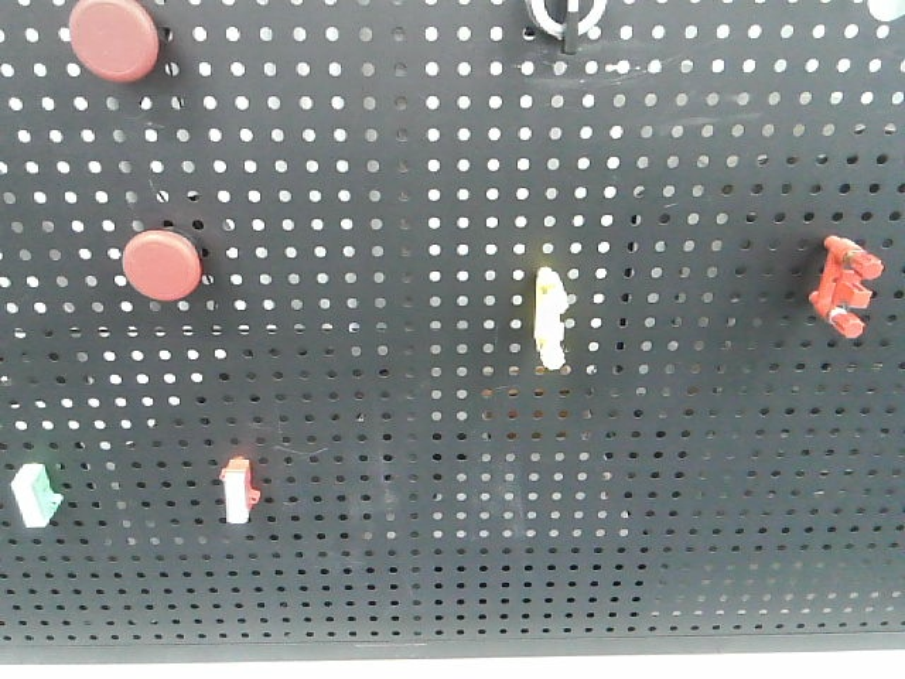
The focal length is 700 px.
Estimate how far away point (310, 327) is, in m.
0.405
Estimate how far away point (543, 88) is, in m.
0.350
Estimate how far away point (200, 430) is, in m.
0.435
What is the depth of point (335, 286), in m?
0.394
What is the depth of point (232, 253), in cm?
38.2
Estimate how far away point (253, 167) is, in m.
0.363
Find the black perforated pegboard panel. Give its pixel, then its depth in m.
(325, 324), 0.404 m
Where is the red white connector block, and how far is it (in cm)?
(241, 494), 43.7 cm
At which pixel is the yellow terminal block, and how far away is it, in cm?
(549, 328), 36.7 cm
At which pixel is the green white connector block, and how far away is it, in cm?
(37, 498), 43.2 cm
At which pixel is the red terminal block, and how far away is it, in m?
(843, 289), 0.372 m
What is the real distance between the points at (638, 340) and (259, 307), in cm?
22.2
